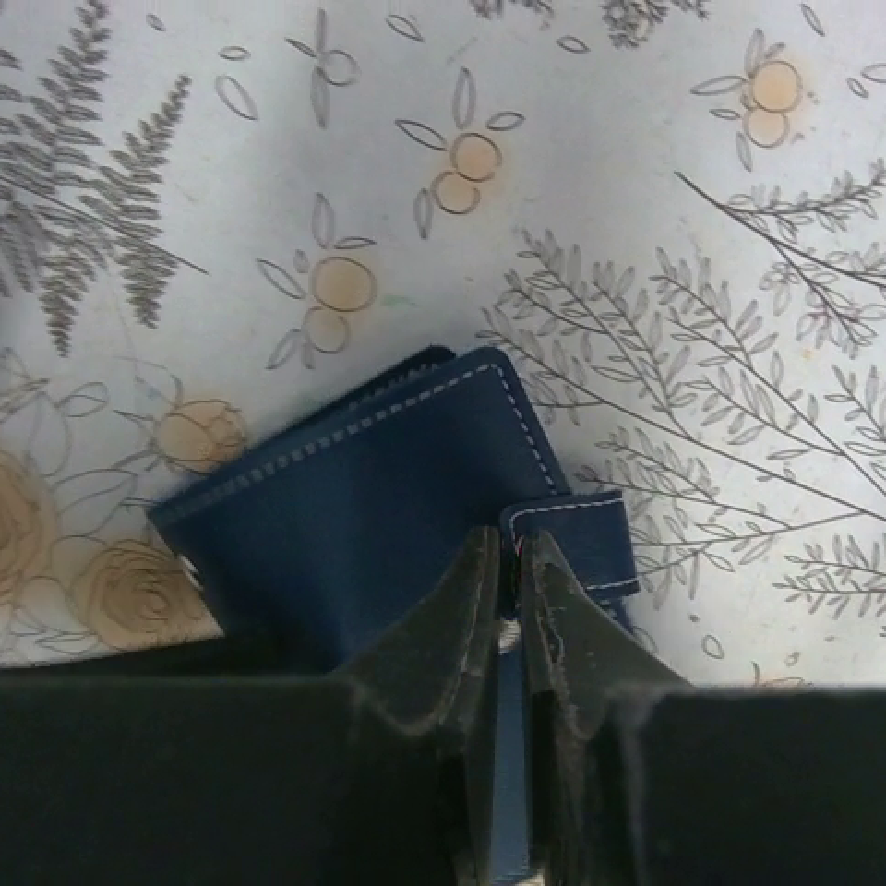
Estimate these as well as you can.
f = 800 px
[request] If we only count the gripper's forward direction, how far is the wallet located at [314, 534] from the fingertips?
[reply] 0.9 centimetres.
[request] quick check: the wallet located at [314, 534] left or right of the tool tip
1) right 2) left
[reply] 2)
